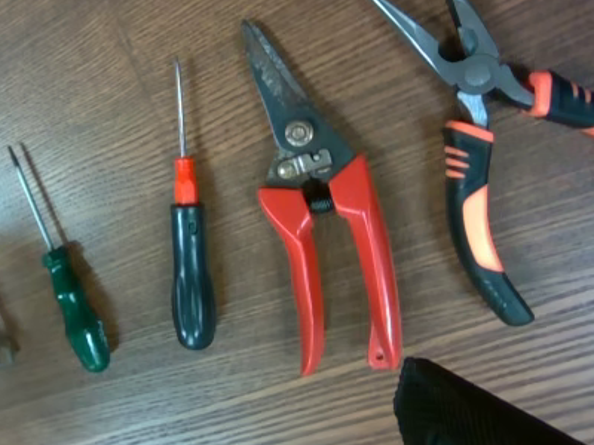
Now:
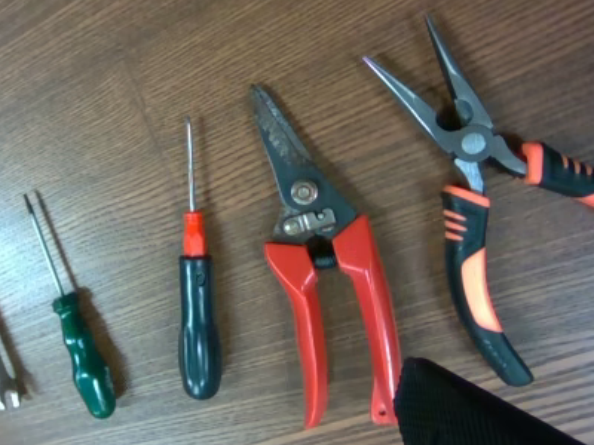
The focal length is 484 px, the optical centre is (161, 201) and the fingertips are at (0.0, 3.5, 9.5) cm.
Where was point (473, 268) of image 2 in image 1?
[474, 207]
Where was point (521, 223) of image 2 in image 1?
[526, 159]
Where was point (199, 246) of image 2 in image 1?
[191, 194]
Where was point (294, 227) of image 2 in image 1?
[289, 170]
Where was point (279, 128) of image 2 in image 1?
[273, 66]
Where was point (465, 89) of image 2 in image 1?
[470, 16]
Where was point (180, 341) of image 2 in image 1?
[173, 293]
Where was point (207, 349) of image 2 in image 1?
[200, 300]
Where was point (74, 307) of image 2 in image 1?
[65, 262]
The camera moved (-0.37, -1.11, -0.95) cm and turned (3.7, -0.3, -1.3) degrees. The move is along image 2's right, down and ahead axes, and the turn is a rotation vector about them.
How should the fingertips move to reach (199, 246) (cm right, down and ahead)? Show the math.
In image 1: (191, 194)
Lens distortion: small
With the camera's turn undone = (191, 194) rotated by (-3.7, 0.3, 1.3) degrees = (193, 226)
Parallax in y = 226 - 246 = -20 px
Pixels from centre = 226 - 201 = 25 px
Depth = (focal length * move down - pixels from centre * move ahead) / parallax = (484 * (-1.11) - 25 * (-0.95)) / (-20) = (-537.24 - (-23.75)) / (-20) = -513.49 / (-20) = 25.7 cm
Right of the camera = (x - centre x) * depth / focal length = (199 - 161) * 25.7 / 484 = 2.0 cm
Down from the camera = (y - centre y) * depth / focal length = (246 - 201) * 25.7 / 484 = 2.4 cm
Offset = (right, down, depth) - fingertips = (2.0, 2.4, 25.7) - (0.0, 3.5, 9.5) = (2.0, -1.1, 16.2) cm
Would the fingertips close on that exact spot? no
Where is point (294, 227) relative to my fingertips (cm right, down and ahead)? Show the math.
In image 1: (289, 170)
Lens distortion: small
With the camera's turn undone = (289, 170) rotated by (-3.7, 0.3, 1.3) degrees = (292, 204)
Parallax in y = 204 - 227 = -23 px
Pixels from centre = 204 - 201 = 3 px
Depth = (focal length * move down - pixels from centre * move ahead) / parallax = (484 * (-1.11) - 3 * (-0.95)) / (-23) = (-537.24 - (-2.85)) / (-23) = -534.39 / (-23) = 23.2 cm
Right of the camera = (x - centre x) * depth / focal length = (294 - 161) * 23.2 / 484 = 6.4 cm
Down from the camera = (y - centre y) * depth / focal length = (227 - 201) * 23.2 / 484 = 1.2 cm
Offset = (right, down, depth) - fingertips = (6.4, 1.2, 23.2) - (0.0, 3.5, 9.5) = (6.4, -2.3, 13.7) cm
Would the fingertips close on that exact spot? no
